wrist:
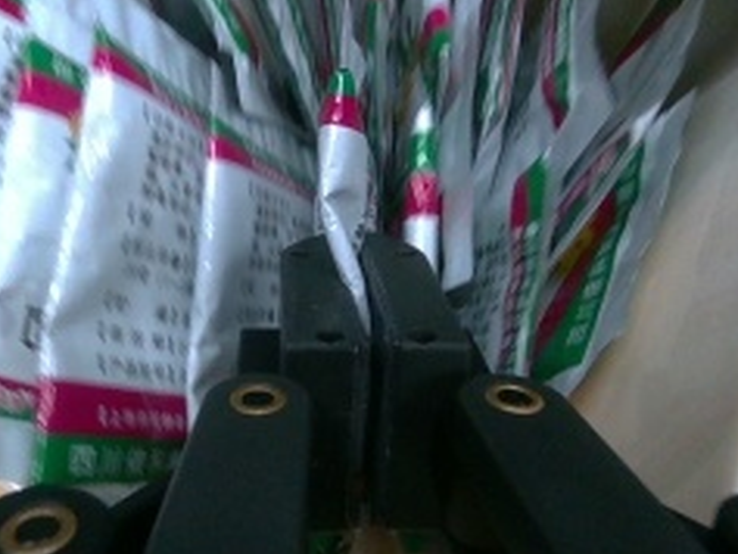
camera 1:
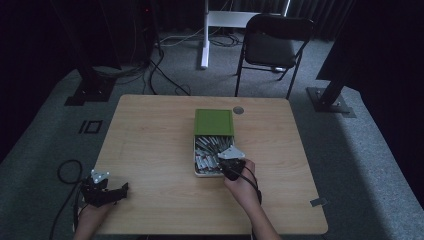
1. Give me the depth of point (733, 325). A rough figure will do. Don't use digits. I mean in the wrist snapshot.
nine centimetres
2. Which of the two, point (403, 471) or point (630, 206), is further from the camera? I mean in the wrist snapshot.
point (630, 206)
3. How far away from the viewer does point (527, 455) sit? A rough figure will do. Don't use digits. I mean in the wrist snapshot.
seven centimetres
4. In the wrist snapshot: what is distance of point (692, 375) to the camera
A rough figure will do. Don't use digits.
nine centimetres
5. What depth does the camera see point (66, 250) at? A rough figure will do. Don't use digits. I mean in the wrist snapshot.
nine centimetres
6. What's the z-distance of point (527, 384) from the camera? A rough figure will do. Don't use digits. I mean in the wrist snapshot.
eight centimetres
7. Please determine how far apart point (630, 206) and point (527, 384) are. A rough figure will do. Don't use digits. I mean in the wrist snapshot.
six centimetres
